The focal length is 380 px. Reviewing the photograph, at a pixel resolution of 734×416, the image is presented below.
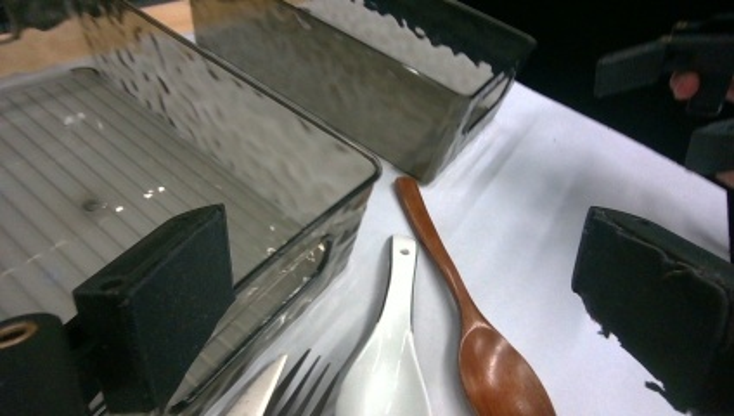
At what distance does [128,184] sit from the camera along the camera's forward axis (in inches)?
8.78

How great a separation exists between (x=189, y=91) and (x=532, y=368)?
0.254m

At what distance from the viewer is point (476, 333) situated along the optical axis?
7.68 inches

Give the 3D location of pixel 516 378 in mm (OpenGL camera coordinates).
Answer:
(73, -83, -182)

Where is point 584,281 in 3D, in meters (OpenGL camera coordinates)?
(0.049, -0.016, -0.084)

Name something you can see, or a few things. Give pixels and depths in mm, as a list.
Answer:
- white spoon (386, 347): 184 mm

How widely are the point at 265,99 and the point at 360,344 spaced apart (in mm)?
134

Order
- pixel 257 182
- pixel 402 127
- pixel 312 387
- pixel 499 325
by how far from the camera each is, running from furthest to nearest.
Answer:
pixel 402 127, pixel 257 182, pixel 499 325, pixel 312 387

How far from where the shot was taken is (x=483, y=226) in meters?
0.267

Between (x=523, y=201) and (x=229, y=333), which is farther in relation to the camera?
(x=523, y=201)

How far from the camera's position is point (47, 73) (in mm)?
267

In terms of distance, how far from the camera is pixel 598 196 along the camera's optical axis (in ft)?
1.050

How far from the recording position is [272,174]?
22.5 centimetres

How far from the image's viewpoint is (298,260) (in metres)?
0.145

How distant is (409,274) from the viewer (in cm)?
21.2

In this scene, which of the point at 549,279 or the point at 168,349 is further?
the point at 549,279

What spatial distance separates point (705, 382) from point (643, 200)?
336mm

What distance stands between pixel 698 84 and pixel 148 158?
0.352m
